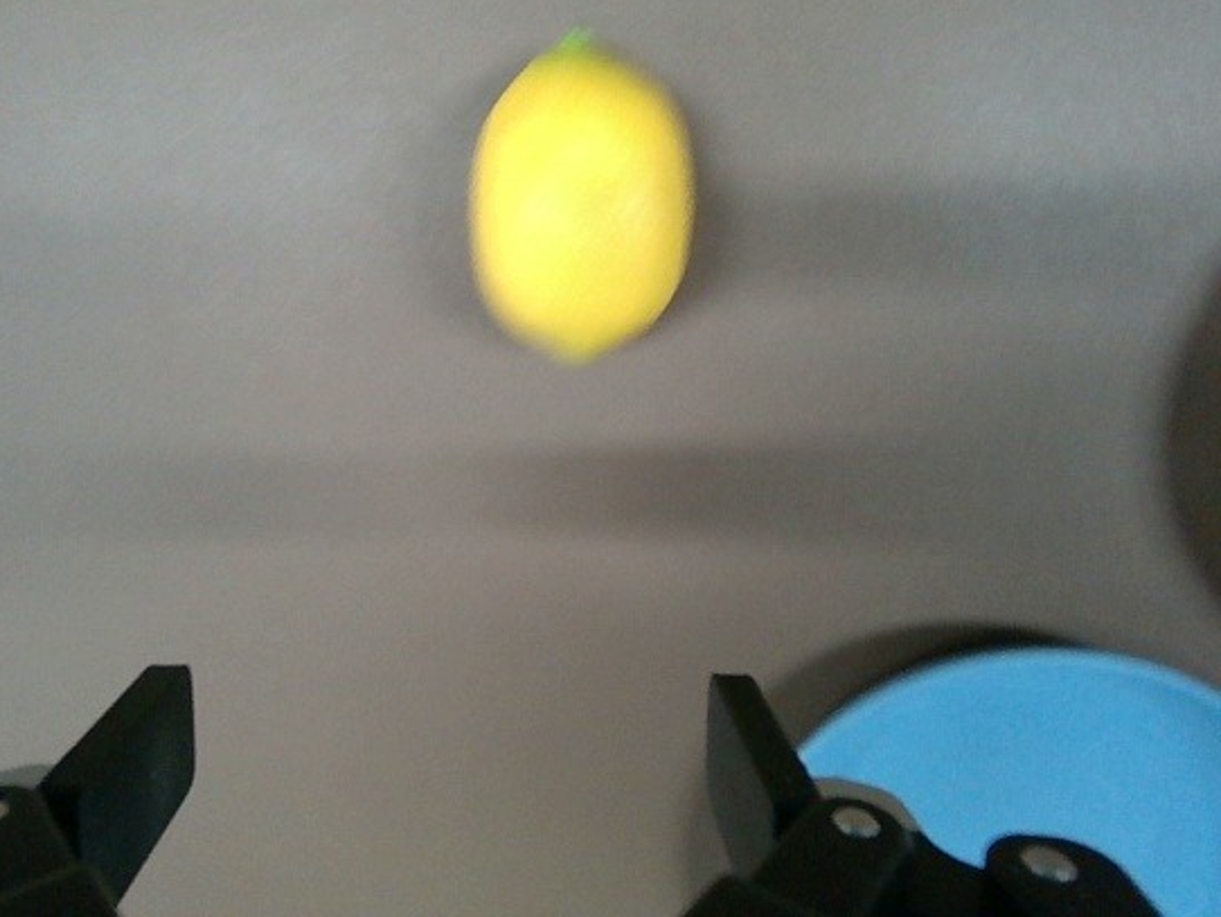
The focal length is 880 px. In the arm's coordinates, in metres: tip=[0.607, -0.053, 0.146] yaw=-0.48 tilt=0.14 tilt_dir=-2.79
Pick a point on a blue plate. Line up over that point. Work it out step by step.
Blue plate: at (1082, 746)
Where the gripper would land: (517, 481)
Error right in the image ≈ 0.197 m
Error up in the image ≈ -0.093 m
Image right, in the arm's axes = (cos(yaw), sin(yaw)) = (cos(-0.48), sin(-0.48)) = (0.887, -0.462)
Image up, in the arm's axes = (-sin(yaw), cos(yaw)) = (0.462, 0.887)
Move = error right * image right + error up * image up = 0.197 * (0.887, -0.462) + (-0.093) * (0.462, 0.887) = (0.132, -0.174) m
New position = tip + move = (0.607, -0.053) + (0.132, -0.174) = (0.739, -0.227) m
Length of the move = sqrt(0.132^2 + (-0.174)^2) = 0.218 m
Lined up to begin with (within 0.02 m)? 0.218 >= 0.02, so no
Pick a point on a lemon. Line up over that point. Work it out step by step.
Lemon: at (582, 183)
Where the gripper would land: (517, 481)
Error right in the image ≈ 0.024 m
Error up in the image ≈ 0.099 m
Image right, in the arm's axes = (cos(yaw), sin(yaw)) = (cos(-0.48), sin(-0.48)) = (0.887, -0.462)
Image up, in the arm's axes = (-sin(yaw), cos(yaw)) = (0.462, 0.887)
Move = error right * image right + error up * image up = 0.024 * (0.887, -0.462) + 0.099 * (0.462, 0.887) = (0.067, 0.077) m
New position = tip + move = (0.607, -0.053) + (0.067, 0.077) = (0.674, 0.024) m
Length of the move = sqrt(0.067^2 + 0.077^2) = 0.102 m
Lined up to begin with (within 0.02 m)? 0.102 >= 0.02, so no
